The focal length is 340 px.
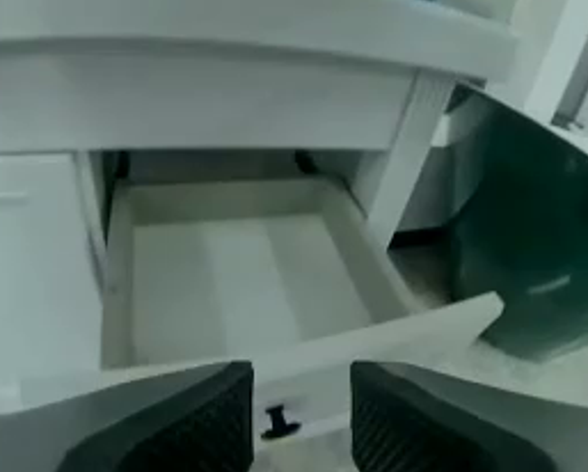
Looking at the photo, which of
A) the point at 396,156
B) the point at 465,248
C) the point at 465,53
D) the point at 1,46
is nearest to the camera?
the point at 1,46

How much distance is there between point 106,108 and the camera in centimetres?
20.4

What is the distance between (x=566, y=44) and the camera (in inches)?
34.23

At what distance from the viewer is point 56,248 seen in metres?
0.271

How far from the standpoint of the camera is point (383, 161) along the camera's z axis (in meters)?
0.339

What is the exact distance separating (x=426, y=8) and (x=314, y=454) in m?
0.723

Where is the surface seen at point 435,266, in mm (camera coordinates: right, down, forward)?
(522, 122, 1224)

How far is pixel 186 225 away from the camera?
0.389 metres

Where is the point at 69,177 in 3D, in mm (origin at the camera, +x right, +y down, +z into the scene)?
(-170, -41, 232)

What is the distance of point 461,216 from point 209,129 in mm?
763

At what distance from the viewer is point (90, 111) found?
202 mm

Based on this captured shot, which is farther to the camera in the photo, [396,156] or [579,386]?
[579,386]

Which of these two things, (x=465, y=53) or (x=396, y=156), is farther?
(x=396, y=156)

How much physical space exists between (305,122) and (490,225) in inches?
25.12

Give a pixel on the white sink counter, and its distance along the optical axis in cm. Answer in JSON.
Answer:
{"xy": [92, 51], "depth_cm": 17.5}

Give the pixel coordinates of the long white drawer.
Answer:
(445, 321)

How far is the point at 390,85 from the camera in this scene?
0.258 metres

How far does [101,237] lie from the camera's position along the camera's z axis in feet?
0.965

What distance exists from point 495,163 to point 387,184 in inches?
16.21
